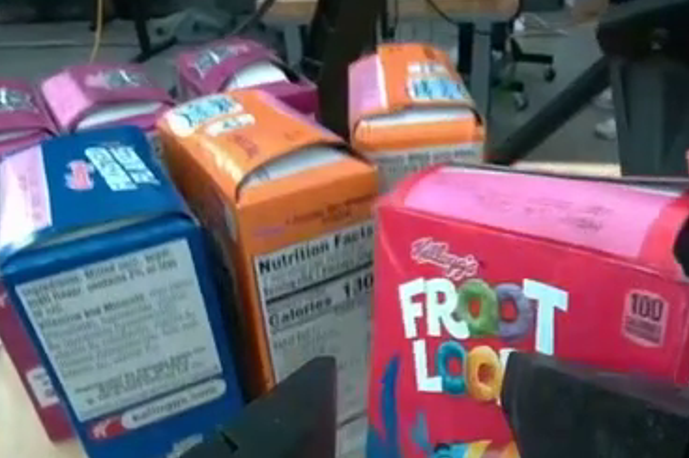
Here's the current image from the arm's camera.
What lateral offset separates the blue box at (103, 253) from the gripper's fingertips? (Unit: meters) left by 0.068
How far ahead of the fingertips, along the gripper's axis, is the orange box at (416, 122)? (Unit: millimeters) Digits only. 82
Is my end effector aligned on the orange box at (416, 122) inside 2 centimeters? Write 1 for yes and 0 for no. 0
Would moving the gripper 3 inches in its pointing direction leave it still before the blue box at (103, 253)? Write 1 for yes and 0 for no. 0
